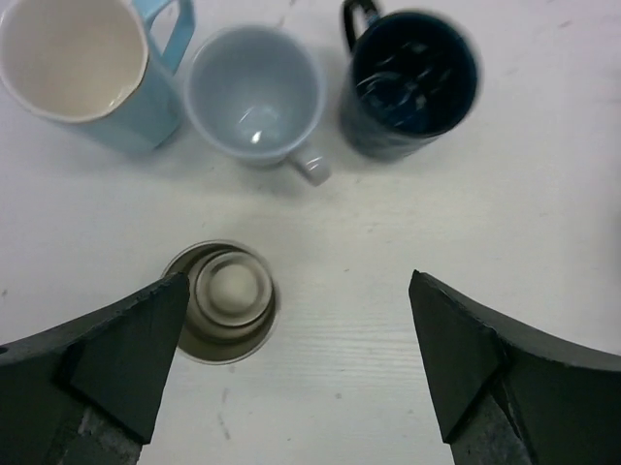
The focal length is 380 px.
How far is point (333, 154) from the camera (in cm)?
33.2
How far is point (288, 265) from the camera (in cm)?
32.6
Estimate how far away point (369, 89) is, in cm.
32.7
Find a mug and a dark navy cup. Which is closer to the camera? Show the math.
Mug: at (255, 86), depth ≈ 27.7 cm
Dark navy cup: at (412, 75), depth ≈ 31.1 cm
Compare the depths: 27.7 < 31.1
Closer: mug
